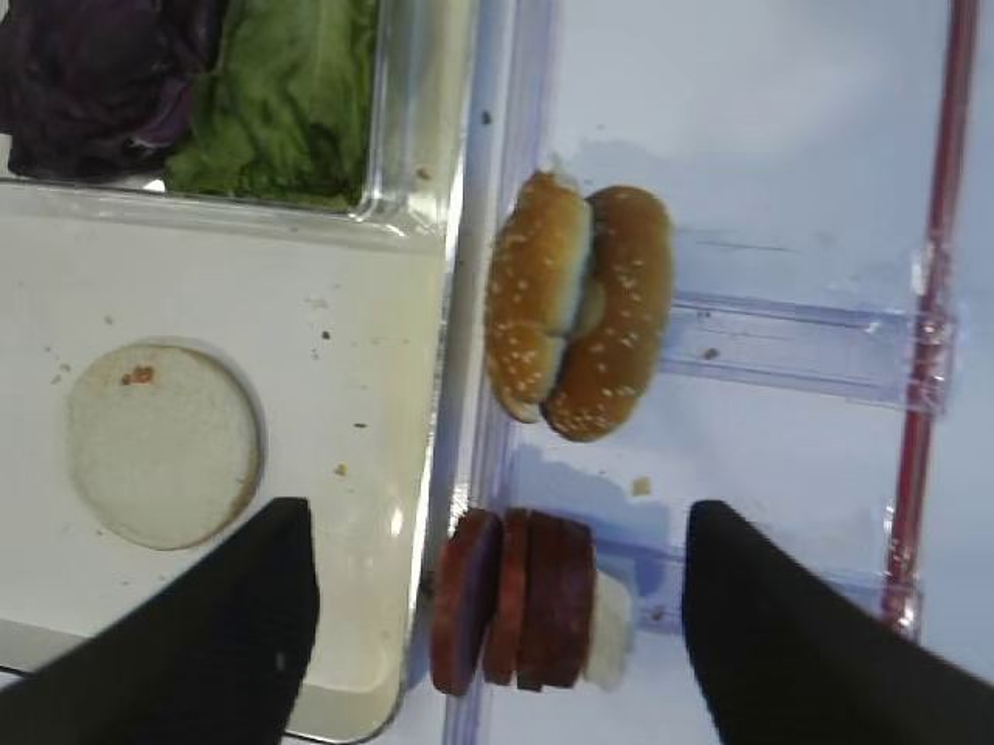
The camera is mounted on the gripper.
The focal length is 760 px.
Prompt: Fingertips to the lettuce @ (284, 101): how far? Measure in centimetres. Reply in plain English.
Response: The gap from the gripper tips to the lettuce @ (284, 101) is around 24.4 centimetres.

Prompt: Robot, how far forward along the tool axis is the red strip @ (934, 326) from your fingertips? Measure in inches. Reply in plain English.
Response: The remaining forward travel before the fingers are even with the red strip @ (934, 326) is 7.3 inches.

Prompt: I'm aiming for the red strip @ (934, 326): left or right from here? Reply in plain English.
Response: Relative to my fingers, the red strip @ (934, 326) is on my right.

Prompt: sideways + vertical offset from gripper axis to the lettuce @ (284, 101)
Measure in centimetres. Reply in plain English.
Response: The in-plane displacement from the gripper axis to the lettuce @ (284, 101) amounts to 8.5 centimetres to the left and 5.4 centimetres up.

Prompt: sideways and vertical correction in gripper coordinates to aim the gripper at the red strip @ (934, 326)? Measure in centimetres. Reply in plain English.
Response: The alignment correction needed for the red strip @ (934, 326) in gripper coordinates is 17.2 centimetres to the right and 2.9 centimetres down.

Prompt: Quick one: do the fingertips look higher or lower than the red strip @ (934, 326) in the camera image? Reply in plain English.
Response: In the camera image, the fingertips appear lower than the red strip @ (934, 326).

